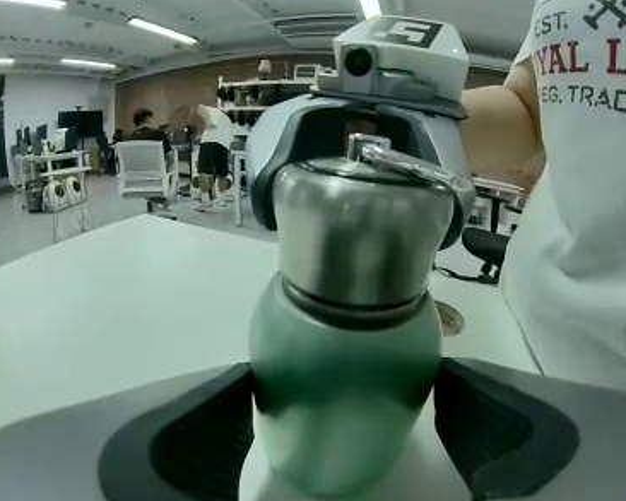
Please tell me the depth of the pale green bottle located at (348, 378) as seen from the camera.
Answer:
0.3 feet
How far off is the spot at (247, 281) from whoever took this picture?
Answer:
0.9 feet
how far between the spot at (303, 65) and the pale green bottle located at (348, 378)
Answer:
14.5 feet
